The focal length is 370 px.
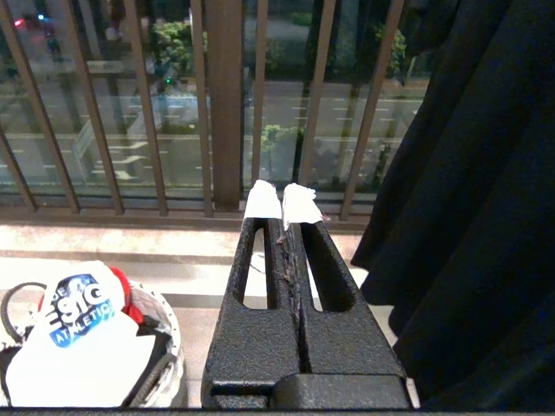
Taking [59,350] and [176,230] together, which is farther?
[176,230]

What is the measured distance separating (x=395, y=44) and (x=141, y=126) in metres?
0.618

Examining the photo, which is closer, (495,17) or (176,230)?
(495,17)

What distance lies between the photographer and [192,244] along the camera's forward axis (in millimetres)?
1075

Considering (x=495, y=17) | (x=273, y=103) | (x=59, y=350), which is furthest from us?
(x=273, y=103)

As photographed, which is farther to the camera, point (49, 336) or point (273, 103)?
point (273, 103)

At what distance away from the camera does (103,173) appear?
1017 mm

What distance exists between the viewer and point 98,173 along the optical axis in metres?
1.017

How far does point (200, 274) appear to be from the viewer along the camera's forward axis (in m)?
1.149

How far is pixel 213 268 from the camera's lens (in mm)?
1126

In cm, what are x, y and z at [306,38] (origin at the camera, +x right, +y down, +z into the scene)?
(5.8, -35.2, 78.3)

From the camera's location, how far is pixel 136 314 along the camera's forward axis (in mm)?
892

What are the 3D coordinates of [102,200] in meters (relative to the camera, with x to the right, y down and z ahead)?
(-0.524, -0.022, 1.075)

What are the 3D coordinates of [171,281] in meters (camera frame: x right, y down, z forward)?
(-0.339, 0.232, 1.166)

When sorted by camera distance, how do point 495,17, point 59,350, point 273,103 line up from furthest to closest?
point 273,103 > point 59,350 > point 495,17

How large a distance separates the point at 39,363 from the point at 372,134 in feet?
2.866

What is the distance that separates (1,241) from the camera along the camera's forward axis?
1.024 meters

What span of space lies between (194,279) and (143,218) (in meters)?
0.256

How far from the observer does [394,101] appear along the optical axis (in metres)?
0.900

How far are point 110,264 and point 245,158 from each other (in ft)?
1.678

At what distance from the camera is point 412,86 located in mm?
882

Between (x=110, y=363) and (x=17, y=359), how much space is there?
0.184m

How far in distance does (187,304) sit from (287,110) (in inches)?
28.47
